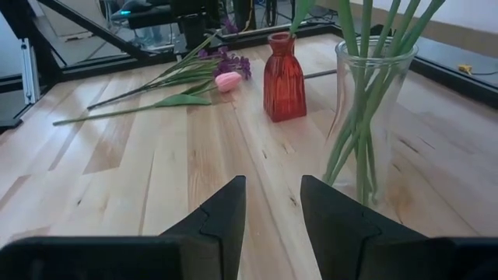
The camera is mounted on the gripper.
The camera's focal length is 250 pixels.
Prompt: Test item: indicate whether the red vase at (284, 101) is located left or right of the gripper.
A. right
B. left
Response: A. right

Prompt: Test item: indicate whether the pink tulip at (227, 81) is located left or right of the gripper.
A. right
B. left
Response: B. left

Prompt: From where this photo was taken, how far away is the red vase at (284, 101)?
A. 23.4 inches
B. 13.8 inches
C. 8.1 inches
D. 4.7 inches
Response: B. 13.8 inches

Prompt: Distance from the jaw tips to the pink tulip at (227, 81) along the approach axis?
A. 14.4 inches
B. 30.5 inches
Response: A. 14.4 inches

